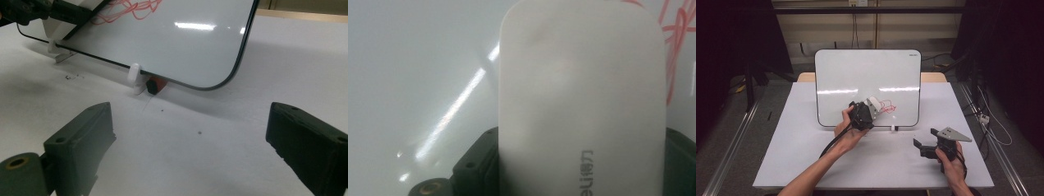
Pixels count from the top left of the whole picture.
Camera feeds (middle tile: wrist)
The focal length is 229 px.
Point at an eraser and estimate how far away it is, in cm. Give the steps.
Position in the image: (581, 131)
Endpoints: (498, 126), (665, 126)
Apparent size = 665 - 498 = 167 px
Physical size ≈ 5.8 cm
Depth = focal length × physical size / apparent size = 229 × 5.8 / 167 = 8.0 cm
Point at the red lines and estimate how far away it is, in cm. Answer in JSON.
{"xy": [687, 25], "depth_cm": 11.2}
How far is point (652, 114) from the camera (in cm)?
7.9
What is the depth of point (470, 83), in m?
0.14
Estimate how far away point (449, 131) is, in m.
0.14
